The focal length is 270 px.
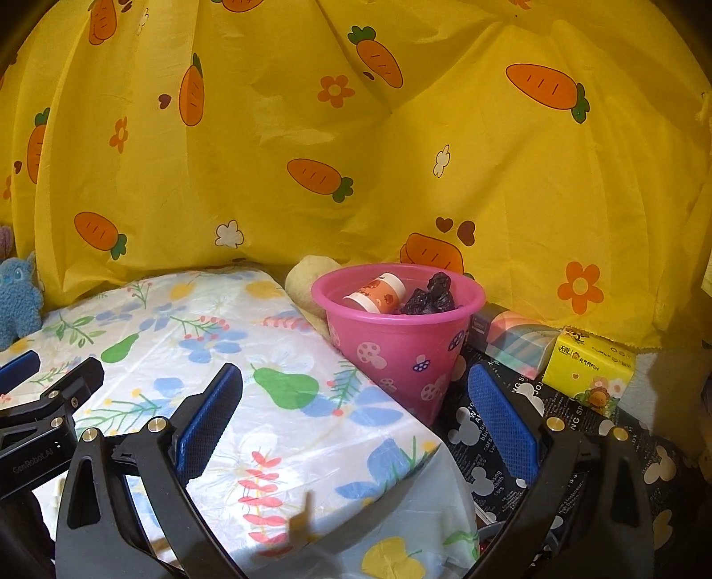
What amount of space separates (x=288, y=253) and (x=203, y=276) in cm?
20.8

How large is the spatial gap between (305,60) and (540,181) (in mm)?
538

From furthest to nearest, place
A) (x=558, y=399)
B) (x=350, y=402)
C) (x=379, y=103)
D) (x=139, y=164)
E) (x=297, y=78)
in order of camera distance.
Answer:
1. (x=379, y=103)
2. (x=297, y=78)
3. (x=139, y=164)
4. (x=558, y=399)
5. (x=350, y=402)

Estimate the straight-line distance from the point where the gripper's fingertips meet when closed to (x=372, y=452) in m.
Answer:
0.137

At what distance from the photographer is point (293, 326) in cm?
41.2

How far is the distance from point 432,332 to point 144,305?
53.6cm

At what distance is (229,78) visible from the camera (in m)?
0.433

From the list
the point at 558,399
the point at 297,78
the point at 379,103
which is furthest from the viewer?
the point at 379,103

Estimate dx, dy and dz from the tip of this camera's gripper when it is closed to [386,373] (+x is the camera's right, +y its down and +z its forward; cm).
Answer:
(3.8, 6.2, 19.3)

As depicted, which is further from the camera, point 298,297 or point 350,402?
point 298,297

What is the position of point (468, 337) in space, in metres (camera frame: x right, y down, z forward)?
(0.207, 0.082, 0.463)

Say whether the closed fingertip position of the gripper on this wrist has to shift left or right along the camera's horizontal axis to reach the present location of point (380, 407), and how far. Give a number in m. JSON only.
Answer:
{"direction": "right", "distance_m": 0.026}

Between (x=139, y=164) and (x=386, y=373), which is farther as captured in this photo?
(x=139, y=164)

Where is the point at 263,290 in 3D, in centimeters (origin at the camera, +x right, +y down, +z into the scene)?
(-17.4, -0.3, 50.8)

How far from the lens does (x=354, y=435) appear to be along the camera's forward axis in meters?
0.232

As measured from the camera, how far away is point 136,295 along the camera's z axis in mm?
454

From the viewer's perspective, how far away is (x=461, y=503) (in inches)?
8.43

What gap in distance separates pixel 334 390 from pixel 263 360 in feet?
0.346

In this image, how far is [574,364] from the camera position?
0.968 ft

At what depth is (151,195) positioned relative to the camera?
419 millimetres

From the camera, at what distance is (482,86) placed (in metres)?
0.361

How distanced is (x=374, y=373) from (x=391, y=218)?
444 millimetres

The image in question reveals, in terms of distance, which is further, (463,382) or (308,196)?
(308,196)

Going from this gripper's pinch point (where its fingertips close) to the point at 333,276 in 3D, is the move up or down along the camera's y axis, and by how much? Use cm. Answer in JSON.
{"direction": "up", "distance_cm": 6.0}

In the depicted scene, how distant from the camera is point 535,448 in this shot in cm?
5.7

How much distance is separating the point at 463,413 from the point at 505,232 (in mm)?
321

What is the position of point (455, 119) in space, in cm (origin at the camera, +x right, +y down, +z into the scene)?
(20.0, -34.2, 44.1)
